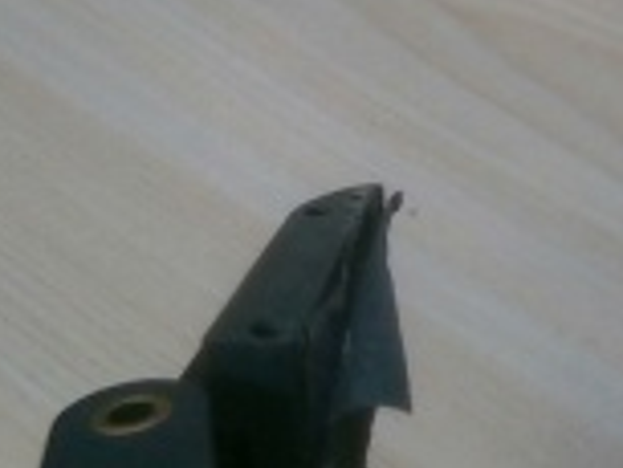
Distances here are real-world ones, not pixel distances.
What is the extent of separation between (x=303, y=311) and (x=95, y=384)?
0.124 metres

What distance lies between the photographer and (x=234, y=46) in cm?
21.9

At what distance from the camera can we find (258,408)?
0.075 metres

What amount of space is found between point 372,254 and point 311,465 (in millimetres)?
29

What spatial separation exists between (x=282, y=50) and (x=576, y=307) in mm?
94

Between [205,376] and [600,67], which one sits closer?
[205,376]

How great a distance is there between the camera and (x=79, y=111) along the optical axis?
223 mm

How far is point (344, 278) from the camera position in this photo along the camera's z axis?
0.086m

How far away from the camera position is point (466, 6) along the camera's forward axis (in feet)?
0.676

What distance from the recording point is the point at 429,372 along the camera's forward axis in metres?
0.174

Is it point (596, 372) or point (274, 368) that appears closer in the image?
point (274, 368)

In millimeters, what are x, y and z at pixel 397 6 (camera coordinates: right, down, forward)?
(21, -55, 211)

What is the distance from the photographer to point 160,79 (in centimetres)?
22.1

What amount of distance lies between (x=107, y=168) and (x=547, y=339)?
0.352ft

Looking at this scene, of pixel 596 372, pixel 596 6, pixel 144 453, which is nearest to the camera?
pixel 144 453

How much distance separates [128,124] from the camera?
0.715 feet

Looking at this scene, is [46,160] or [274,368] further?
[46,160]

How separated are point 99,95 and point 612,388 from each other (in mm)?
137

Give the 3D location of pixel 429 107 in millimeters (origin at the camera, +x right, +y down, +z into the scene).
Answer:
(27, -28, 197)

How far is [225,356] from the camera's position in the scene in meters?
0.076

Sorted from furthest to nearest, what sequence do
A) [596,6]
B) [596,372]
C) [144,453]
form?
1. [596,6]
2. [596,372]
3. [144,453]

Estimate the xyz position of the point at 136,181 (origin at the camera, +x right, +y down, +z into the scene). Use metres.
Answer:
(-0.038, -0.012, 0.211)

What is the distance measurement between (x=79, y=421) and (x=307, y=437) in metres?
0.017
